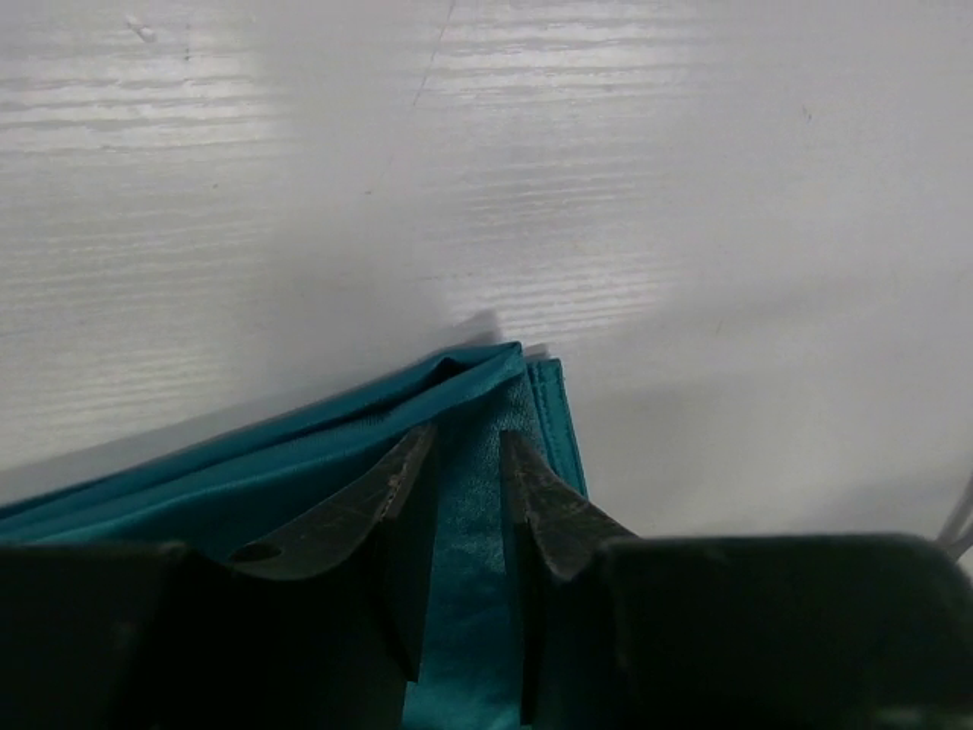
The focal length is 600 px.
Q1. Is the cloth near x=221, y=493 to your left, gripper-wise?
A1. yep

